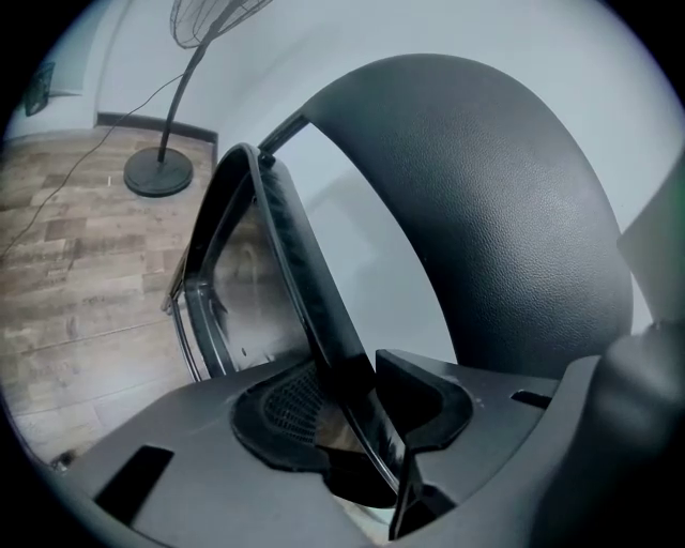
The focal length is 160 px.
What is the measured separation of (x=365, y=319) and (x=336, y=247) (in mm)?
153

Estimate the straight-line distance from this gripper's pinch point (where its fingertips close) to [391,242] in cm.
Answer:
20.0

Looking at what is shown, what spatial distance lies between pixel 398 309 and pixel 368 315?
59mm

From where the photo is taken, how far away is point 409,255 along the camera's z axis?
252 mm

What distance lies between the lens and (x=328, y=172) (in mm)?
315

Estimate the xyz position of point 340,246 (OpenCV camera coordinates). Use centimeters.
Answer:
(-1.1, -5.4, 31.7)

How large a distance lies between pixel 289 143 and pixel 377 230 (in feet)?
1.228

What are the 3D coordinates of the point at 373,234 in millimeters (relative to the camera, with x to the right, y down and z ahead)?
(47, -70, 280)

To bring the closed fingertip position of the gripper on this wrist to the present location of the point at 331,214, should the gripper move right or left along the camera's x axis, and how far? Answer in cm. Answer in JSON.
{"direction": "left", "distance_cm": 3.9}

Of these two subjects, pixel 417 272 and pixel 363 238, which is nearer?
pixel 417 272

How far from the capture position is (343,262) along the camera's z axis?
0.317 meters

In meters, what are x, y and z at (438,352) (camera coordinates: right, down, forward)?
(0.155, 0.133, 0.237)

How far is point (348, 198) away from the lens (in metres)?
0.297

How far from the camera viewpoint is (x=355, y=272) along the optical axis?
305 mm

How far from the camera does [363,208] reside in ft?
0.932

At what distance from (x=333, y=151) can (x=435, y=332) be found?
1.338 ft

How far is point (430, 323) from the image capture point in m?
0.243

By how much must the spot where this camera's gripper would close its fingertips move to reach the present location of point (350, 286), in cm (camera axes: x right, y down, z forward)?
(0.0, -3.0, 20.3)

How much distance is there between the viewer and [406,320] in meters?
0.264

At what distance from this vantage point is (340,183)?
11.90 inches

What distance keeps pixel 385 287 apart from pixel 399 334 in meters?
0.089

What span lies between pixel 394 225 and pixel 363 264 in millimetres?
89
